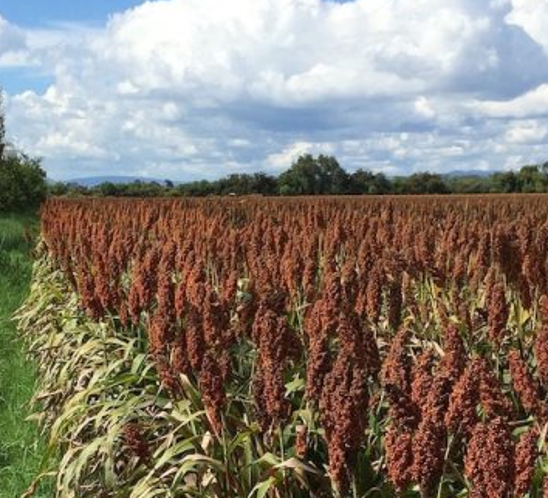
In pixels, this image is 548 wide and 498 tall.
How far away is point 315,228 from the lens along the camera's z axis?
27.3 feet

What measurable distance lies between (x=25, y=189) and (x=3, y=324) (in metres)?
31.2

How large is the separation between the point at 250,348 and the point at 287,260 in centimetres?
71

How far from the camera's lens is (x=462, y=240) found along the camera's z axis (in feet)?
20.9

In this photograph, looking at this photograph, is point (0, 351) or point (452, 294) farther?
point (0, 351)

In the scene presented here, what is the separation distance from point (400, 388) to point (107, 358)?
2717 mm

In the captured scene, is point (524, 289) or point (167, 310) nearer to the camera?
point (167, 310)

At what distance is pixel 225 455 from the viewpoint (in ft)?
8.66

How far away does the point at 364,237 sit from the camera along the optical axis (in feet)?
23.4

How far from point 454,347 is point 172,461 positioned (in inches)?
52.2

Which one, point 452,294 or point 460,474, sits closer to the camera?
point 460,474

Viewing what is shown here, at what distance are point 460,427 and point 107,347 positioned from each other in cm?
284

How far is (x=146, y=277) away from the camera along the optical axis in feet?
14.2

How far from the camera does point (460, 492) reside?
256 centimetres

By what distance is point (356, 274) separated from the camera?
14.9 feet

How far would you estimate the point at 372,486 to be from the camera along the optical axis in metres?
2.65

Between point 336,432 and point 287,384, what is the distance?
1.34m

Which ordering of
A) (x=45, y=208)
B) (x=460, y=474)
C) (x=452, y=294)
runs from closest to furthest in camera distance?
1. (x=460, y=474)
2. (x=452, y=294)
3. (x=45, y=208)

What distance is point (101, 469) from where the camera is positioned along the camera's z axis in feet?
12.4

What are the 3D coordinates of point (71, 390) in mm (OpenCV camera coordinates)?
(-1260, 885, 4762)

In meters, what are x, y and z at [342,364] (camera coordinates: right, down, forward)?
(0.19, 0.32, 2.21)

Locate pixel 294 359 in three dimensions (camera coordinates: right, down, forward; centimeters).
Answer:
(9, 50, 353)

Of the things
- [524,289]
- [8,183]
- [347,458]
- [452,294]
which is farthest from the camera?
[8,183]
